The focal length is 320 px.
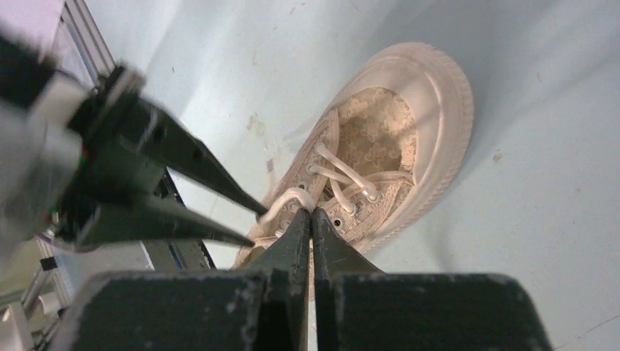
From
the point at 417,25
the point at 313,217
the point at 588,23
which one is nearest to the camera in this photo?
the point at 313,217

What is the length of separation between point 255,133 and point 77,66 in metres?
0.431

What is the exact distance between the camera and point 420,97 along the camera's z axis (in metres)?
0.182

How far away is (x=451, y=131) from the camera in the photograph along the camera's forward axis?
184 millimetres

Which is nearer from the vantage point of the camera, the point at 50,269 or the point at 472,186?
the point at 472,186

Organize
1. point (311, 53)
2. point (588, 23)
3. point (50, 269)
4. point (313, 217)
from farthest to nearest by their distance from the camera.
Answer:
point (50, 269), point (311, 53), point (588, 23), point (313, 217)

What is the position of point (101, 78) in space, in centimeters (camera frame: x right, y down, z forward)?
(-9.2, -4.2, 13.6)

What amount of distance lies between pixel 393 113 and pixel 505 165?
0.083 meters

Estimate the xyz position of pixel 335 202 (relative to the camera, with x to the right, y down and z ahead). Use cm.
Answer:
(1.6, 1.8, 21.3)

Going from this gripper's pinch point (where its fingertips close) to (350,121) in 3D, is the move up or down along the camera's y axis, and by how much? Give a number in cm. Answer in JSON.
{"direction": "up", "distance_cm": 5.6}

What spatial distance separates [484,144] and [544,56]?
0.199 ft

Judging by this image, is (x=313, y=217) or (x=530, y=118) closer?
(x=313, y=217)

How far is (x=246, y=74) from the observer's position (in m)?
0.324

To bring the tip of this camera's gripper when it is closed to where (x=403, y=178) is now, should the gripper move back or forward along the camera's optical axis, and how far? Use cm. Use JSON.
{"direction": "forward", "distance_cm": 4.7}

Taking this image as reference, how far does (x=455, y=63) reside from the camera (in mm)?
194

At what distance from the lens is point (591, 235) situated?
7.28 inches

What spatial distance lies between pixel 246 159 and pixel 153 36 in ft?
0.738

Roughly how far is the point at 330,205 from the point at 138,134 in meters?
0.123

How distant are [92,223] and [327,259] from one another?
0.362 feet

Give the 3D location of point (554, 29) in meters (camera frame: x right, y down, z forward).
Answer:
(0.142, -0.086, 0.183)

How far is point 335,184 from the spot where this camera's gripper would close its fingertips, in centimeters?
6.7

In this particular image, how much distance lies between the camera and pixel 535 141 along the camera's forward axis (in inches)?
7.67

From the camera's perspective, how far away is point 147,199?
0.183 meters

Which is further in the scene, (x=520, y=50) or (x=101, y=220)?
(x=520, y=50)

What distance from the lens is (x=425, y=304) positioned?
0.105 feet

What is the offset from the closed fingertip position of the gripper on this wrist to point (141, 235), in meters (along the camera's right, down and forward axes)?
(-0.086, 0.012, 0.009)

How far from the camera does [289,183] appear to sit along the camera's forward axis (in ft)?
0.760
